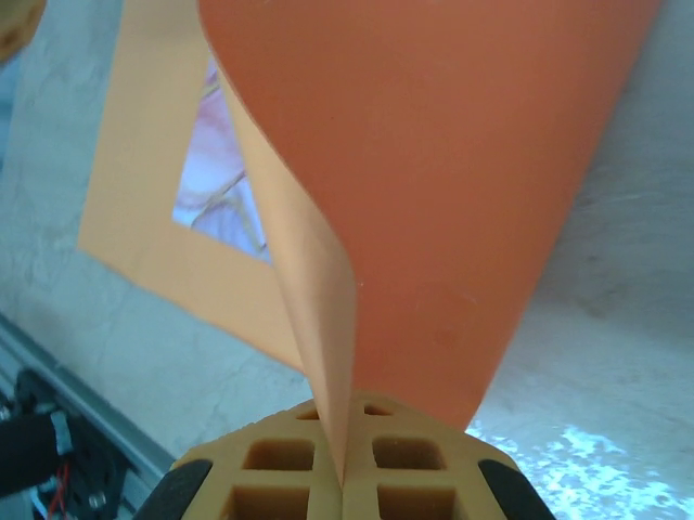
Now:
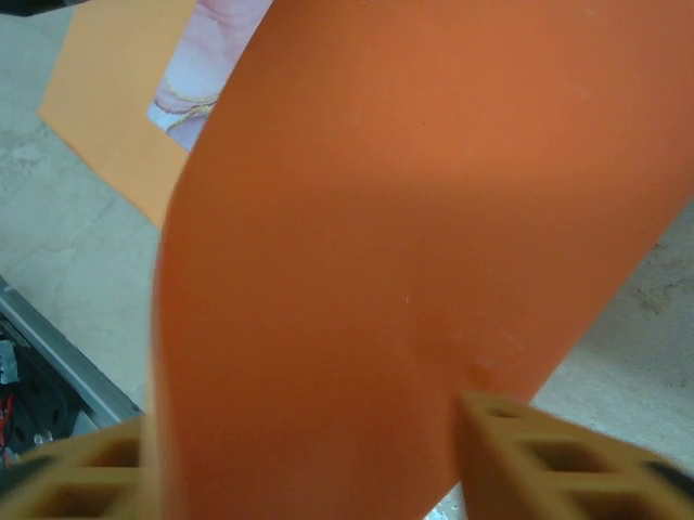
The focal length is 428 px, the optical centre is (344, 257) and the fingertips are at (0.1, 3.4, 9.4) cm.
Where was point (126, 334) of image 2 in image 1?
[160, 393]
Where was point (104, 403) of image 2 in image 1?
[147, 460]
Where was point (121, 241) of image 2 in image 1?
[150, 311]
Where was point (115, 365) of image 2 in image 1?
[153, 423]
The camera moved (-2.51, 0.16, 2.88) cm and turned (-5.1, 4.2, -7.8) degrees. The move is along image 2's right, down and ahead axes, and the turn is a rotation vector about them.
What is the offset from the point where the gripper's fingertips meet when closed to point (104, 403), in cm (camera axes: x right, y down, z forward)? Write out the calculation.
Match in image 1: (147, 460)
Lens distortion: small
Corrected for the turn = (147, 460) rotated by (5.1, -4.2, 7.8) degrees = (92, 392)
Shift in x = 92 - 104 = -12 px
Pixels from centre = 92 - 344 = -252 px
Depth = (focal length * move right - pixels from centre * move ahead) / shift = (428 * (-2.51) - (-252) * 2.88) / (-12) = (-1074.28 - (-725.76)) / (-12) = -348.52 / (-12) = 29.0 cm
Right of the camera ≈ -16.5 cm
Down from the camera ≈ 10.0 cm
Offset = (right, down, depth) - fingertips = (-16.5, 10.0, 29.0) - (0.1, 3.4, 9.4) = (-16.6, 6.6, 19.6) cm
If I closed now, would that point be between the fingertips? no
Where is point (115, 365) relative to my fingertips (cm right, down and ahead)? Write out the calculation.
Match in image 1: (153, 423)
Lens distortion: small, but the point shifts too little to triangulate reliably
Depth by eye ≈ 28.8 cm
Right of the camera ≈ -15.6 cm
Down from the camera ≈ 7.4 cm
Offset = (right, down, depth) - fingertips = (-15.6, 7.4, 28.8) - (0.1, 3.4, 9.4) = (-15.7, 4.0, 19.4) cm
If I closed now, would that point be between the fingertips? no
